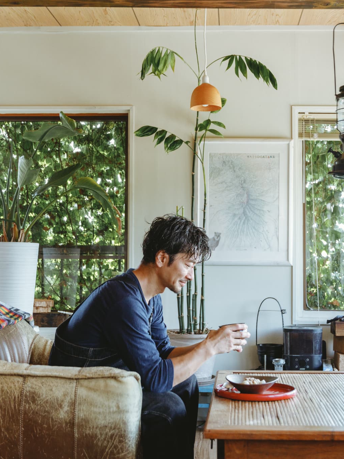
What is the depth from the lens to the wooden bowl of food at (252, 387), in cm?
191.1
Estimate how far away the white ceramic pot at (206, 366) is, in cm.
342.6
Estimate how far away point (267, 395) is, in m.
1.865
